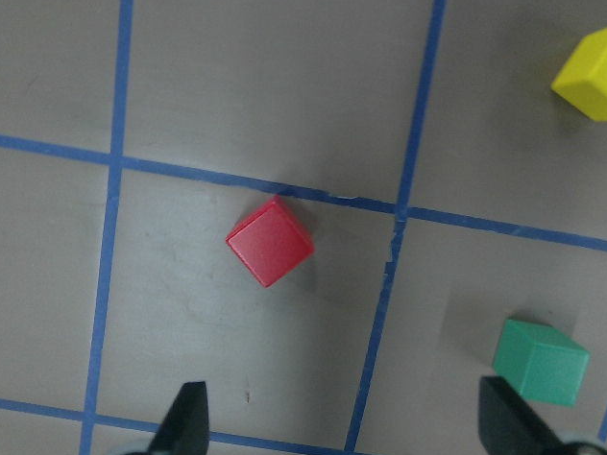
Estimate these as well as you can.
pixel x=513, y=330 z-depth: 39 cm
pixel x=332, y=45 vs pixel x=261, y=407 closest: pixel x=332, y=45
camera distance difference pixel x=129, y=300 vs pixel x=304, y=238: 6 cm
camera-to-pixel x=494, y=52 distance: 36 cm
